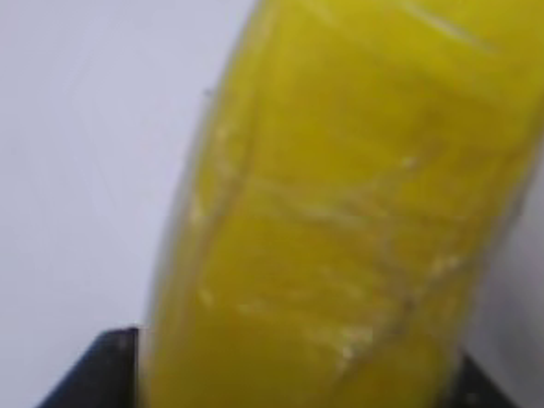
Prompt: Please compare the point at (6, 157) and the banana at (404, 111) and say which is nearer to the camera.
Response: The banana at (404, 111).

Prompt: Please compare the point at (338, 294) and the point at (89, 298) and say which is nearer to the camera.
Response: The point at (338, 294).

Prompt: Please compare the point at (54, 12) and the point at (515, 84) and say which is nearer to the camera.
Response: The point at (515, 84).

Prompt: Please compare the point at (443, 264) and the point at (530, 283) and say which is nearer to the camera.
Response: The point at (443, 264).

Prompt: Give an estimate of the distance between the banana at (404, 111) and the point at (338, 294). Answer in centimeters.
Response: Approx. 1.8cm.

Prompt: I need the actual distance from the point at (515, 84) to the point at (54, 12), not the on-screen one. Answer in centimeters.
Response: Approx. 18.0cm.

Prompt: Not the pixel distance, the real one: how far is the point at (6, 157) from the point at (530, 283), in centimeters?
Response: Approx. 14.1cm.

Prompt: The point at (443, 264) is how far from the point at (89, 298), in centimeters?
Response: Approx. 16.5cm.

